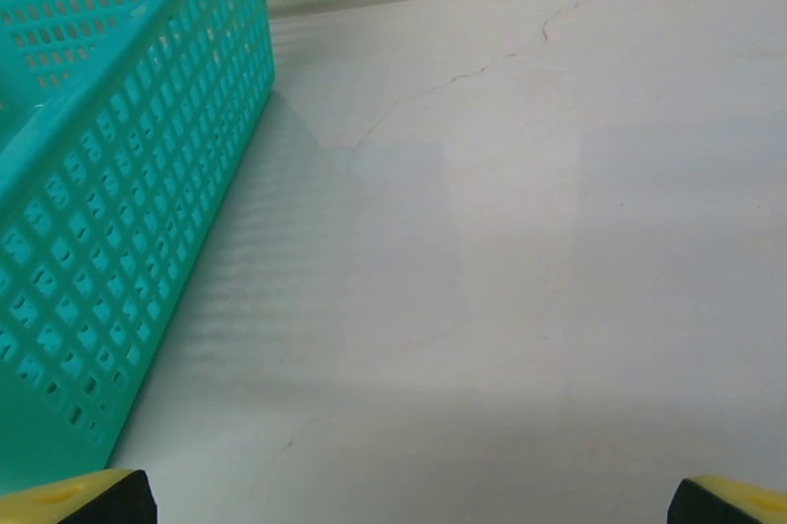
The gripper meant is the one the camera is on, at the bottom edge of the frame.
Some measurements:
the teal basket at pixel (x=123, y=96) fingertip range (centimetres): 15
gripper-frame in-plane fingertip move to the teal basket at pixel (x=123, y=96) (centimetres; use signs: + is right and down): [-9, -6]
